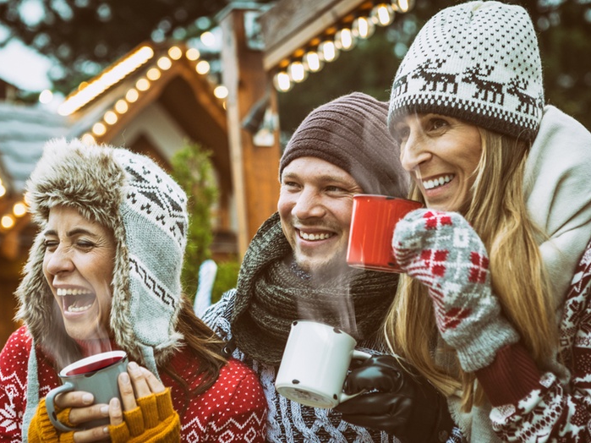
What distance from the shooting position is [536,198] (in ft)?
6.07

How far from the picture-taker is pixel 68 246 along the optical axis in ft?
7.54

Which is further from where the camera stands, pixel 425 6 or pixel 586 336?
pixel 425 6

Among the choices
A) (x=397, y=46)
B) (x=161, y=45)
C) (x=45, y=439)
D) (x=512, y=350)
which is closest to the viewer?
(x=512, y=350)

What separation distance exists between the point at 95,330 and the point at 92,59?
15184 millimetres

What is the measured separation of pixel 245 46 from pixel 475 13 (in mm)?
4421

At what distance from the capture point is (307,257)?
8.05 feet

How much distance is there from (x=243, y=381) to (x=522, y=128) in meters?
1.15

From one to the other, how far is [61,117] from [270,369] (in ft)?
35.6

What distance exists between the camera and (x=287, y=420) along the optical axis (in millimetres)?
2428

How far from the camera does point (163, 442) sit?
2047mm

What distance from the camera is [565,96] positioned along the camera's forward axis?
1196cm

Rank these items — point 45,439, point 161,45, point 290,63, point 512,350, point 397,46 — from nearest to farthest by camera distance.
point 512,350 < point 45,439 < point 290,63 < point 161,45 < point 397,46

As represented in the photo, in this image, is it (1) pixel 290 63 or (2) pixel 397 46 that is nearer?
(1) pixel 290 63

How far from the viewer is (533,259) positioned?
5.87ft

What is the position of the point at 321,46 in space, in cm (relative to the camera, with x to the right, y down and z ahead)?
(20, -133, 576)

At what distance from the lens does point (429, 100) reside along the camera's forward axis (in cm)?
195

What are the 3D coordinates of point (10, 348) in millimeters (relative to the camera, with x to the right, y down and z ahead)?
(-927, 414, 2453)

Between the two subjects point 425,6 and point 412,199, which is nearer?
point 412,199

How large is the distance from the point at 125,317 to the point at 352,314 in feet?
2.29

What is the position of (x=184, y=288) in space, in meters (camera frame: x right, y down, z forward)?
(-0.46, 0.28, 3.15)

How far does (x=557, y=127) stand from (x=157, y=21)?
15224 mm

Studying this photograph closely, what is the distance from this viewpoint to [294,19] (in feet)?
18.8
